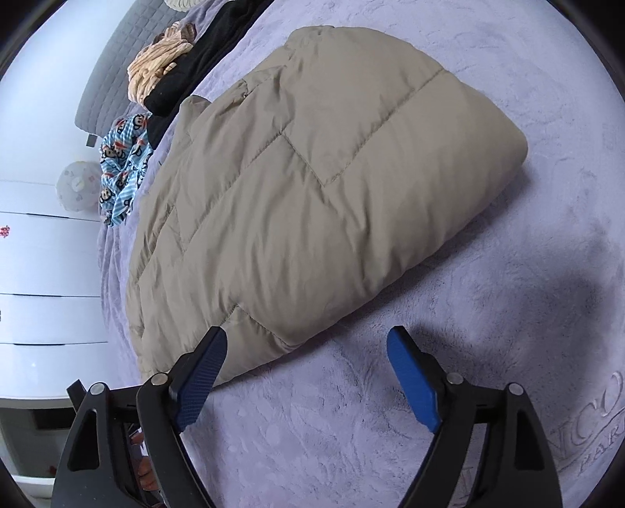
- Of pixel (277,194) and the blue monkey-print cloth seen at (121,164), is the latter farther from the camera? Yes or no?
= yes
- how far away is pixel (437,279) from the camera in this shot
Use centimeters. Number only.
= 12.3
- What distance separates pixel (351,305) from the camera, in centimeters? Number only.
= 12.3
